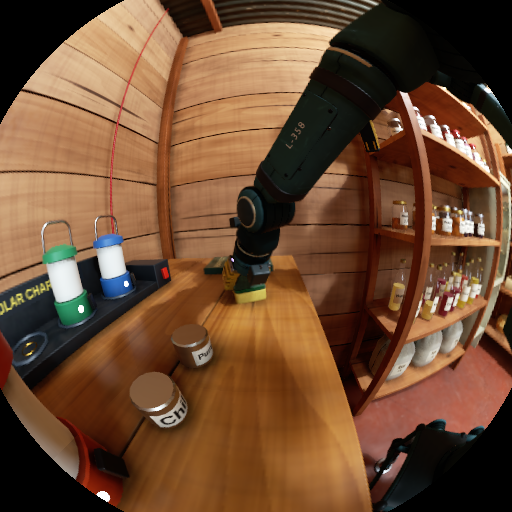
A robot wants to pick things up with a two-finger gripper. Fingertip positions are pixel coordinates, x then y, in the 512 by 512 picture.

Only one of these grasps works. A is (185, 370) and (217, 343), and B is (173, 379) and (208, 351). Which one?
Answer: A

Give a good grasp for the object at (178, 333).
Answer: [[170, 357], [219, 345]]

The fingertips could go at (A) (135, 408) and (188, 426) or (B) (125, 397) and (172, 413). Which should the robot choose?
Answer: A

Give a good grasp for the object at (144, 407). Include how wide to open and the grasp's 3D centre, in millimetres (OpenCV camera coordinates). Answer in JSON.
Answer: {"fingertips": [[137, 422], [190, 390]], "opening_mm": 70, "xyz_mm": [-87, 144, 104]}

